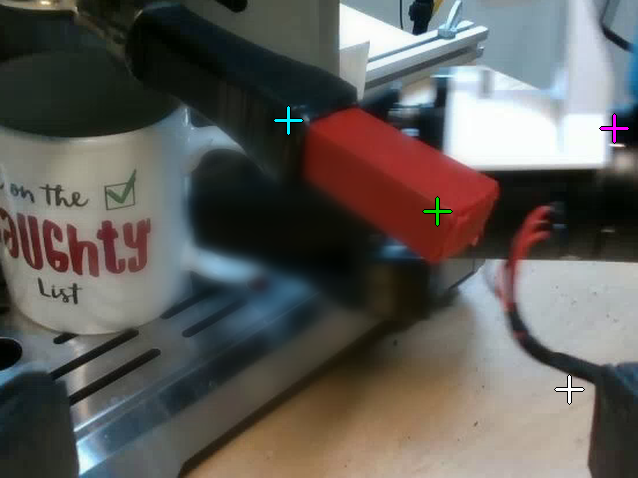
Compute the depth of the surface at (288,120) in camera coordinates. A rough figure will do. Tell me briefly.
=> The camera is 18 centimetres from the surface at (288,120).
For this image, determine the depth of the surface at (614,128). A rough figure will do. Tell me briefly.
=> Maybe 23 centimetres.
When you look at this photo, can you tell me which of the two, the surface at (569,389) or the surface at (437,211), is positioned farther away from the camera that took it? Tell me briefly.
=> The surface at (569,389).
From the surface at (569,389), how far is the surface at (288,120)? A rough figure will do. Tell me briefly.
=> ~27 centimetres
